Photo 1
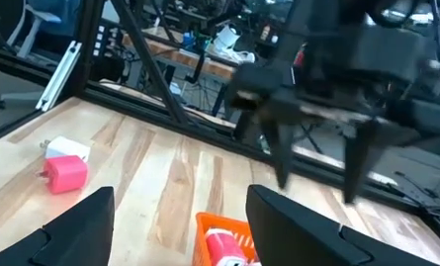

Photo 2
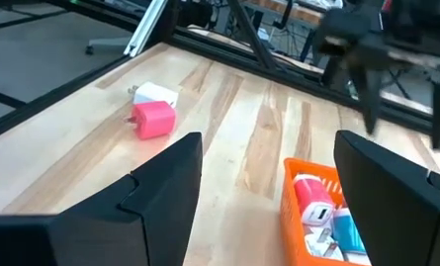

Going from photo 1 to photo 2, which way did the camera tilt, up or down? Down.
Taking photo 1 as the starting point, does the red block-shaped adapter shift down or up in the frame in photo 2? Up.
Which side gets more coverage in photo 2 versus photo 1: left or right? Left.
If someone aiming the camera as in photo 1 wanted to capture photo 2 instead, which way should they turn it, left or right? Left.
